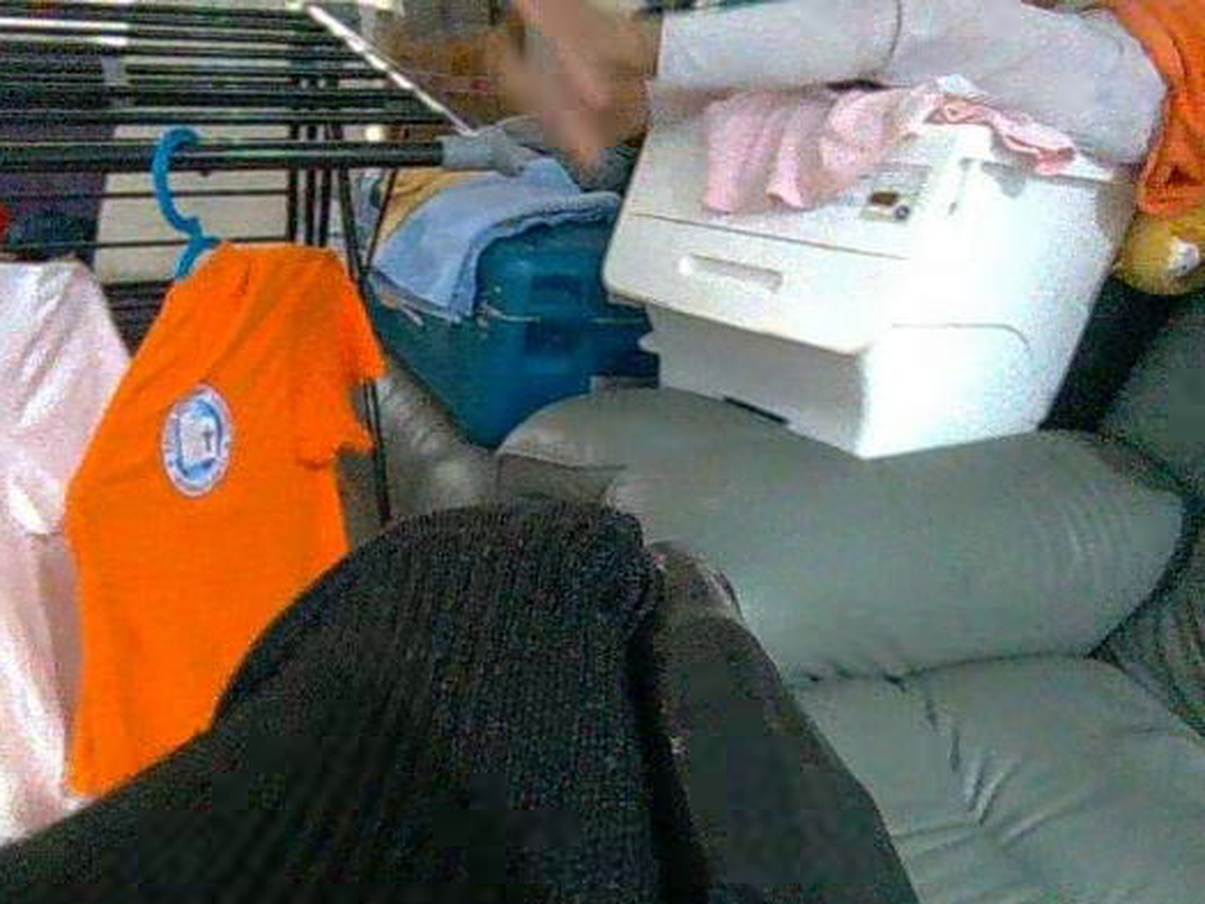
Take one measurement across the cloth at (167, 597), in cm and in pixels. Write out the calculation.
Physical size ≈ 45.3 cm
Opposite edges: (75, 783), (337, 258)
Size in the image = √((337 - 75)² + (783 - 258)²) = 587 px
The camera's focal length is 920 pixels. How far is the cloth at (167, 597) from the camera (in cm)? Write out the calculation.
Distance = focal length × physical size / size in the image = 920 × 45.3 / 587 = 71.0 cm
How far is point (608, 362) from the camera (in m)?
1.045
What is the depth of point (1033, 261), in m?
0.839
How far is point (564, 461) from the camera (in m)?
0.866
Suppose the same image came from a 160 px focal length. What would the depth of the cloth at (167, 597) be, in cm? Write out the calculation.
Distance = focal length × physical size / size in the image = 160 × 45.3 / 587 = 12.3 cm
